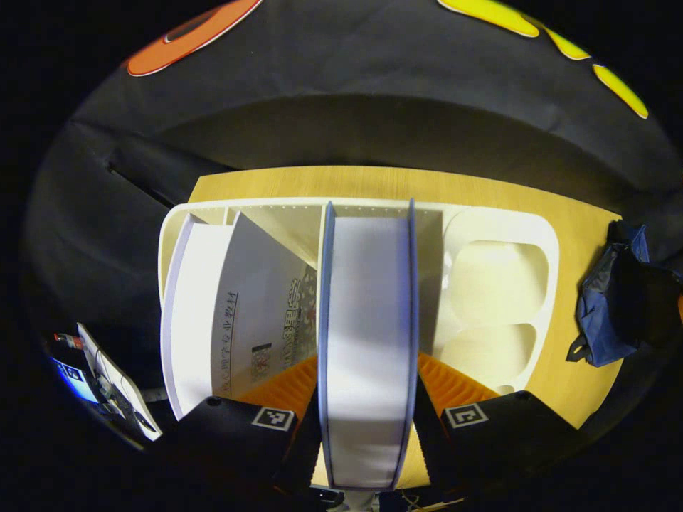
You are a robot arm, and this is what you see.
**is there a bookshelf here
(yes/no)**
yes

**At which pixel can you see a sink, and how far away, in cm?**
not in frame

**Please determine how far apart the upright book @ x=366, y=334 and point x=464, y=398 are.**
5.7 cm

